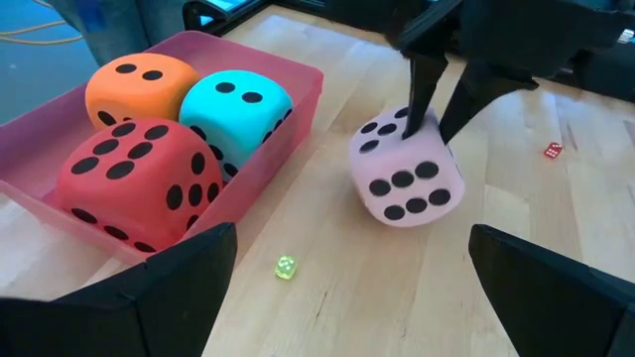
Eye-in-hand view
Q1. Between the red die at (x=140, y=182) and the tiny yellow-green die at (x=285, y=267), which would max() with key set to pixel x return, the red die at (x=140, y=182) or the tiny yellow-green die at (x=285, y=267)? Answer in JSON.
A1. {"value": "the tiny yellow-green die"}

Q2. Suppose a light puff of air blows the tiny yellow-green die at (x=285, y=267) slightly toward the camera's right. Do the tiny yellow-green die at (x=285, y=267) and the red die at (x=140, y=182) end up closer together or further apart? Answer in JSON.
A2. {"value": "further apart"}

Q3. When a scanner sweeps this picture from top to bottom, does it reach the tiny yellow-green die at (x=285, y=267) later than the orange die at (x=137, y=88)? Answer in JSON.
A3. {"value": "yes"}

Q4. Scanning the photo from top to bottom, which of the tiny yellow-green die at (x=285, y=267) or the orange die at (x=137, y=88) would you reach first? Answer in JSON.
A4. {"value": "the orange die"}

Q5. Is the strip of image to the left of the pink tray at (x=45, y=134) narrower than the strip to its right? Answer in JSON.
A5. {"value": "yes"}

